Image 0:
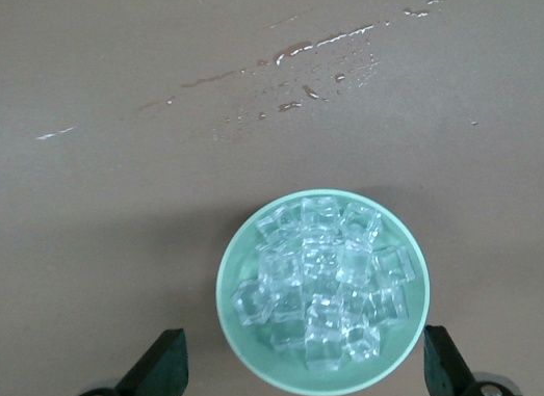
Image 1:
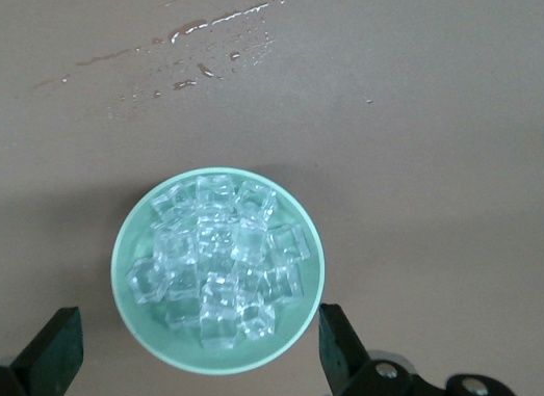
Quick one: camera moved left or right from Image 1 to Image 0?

left

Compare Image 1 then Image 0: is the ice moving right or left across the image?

right

